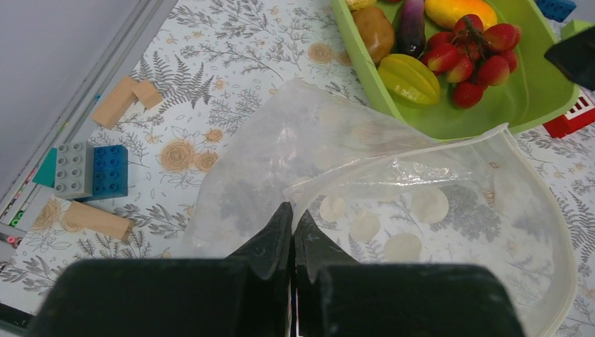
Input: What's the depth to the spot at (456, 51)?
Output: Looks like 40.8 centimetres.
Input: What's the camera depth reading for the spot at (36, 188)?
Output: The depth is 38.9 centimetres.
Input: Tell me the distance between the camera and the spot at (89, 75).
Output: Depth: 45.3 centimetres.
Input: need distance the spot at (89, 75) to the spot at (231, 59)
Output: roughly 21.3 centimetres
